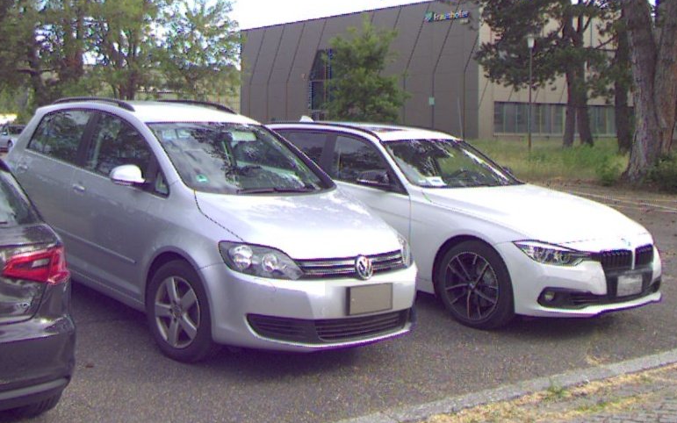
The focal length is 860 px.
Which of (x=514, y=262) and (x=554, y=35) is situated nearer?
(x=514, y=262)

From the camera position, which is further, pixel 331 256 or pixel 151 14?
pixel 151 14

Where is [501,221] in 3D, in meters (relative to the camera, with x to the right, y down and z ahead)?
(1.18, 0.06, 6.87)

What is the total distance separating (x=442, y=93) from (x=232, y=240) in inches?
2266

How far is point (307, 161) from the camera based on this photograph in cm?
674

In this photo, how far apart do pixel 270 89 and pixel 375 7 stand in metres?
14.6

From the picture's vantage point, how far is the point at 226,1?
44472mm

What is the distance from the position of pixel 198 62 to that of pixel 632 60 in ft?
91.0

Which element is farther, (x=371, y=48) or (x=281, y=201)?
(x=371, y=48)

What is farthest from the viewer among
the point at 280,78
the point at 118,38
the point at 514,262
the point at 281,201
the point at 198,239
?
the point at 280,78

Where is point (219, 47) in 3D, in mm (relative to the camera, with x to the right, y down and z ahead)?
(-6459, -8531, 46188)

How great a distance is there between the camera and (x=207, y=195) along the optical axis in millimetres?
5611

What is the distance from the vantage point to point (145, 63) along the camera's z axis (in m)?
41.9

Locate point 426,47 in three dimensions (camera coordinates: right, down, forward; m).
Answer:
(6.01, -11.11, 62.18)

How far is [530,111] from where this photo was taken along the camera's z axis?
8318 cm

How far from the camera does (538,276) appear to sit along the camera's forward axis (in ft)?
21.9

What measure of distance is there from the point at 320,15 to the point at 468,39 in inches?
597

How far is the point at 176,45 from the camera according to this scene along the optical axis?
138 ft

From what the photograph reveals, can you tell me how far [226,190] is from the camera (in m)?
5.77

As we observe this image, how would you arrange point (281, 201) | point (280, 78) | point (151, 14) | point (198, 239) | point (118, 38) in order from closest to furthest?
point (198, 239)
point (281, 201)
point (151, 14)
point (118, 38)
point (280, 78)

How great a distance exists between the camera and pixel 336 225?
5.66 metres

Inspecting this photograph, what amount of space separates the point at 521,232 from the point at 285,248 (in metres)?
2.24

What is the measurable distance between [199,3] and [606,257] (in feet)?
131
